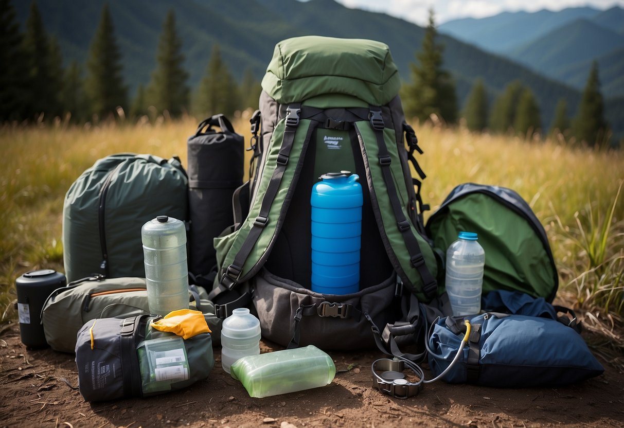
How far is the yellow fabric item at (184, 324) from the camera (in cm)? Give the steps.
Opposite edges: (154, 329), (203, 314)
True span ≈ 28.9 cm
Apparent span = sqrt((203 - 154)^2 + (329 - 314)^2) = 51 px
Focal length ≈ 450 px
Depth = focal length * true span / apparent span = 450 * 28.9 / 51 = 255.0 cm
